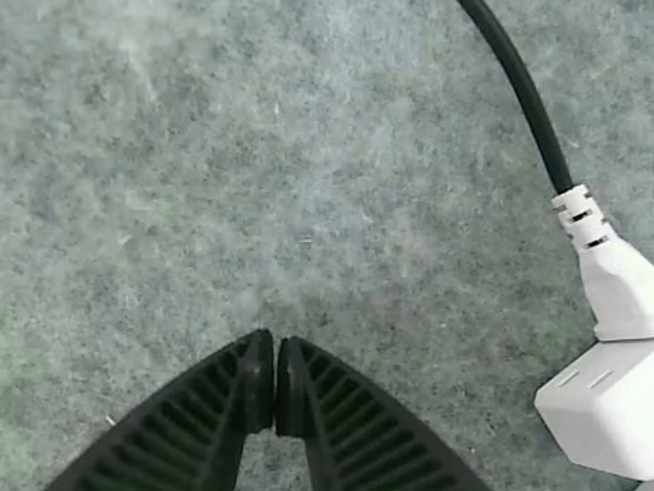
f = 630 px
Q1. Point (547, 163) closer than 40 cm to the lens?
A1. yes

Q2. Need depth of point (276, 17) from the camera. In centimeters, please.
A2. 15.7 cm

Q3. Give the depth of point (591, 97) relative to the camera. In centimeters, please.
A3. 17.5 cm

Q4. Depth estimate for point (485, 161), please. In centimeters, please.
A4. 16.6 cm

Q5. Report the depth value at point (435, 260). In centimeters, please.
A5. 16.1 cm

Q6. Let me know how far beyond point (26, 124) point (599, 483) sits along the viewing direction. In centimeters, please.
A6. 2.4 cm

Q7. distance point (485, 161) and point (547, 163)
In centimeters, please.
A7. 1.6 cm

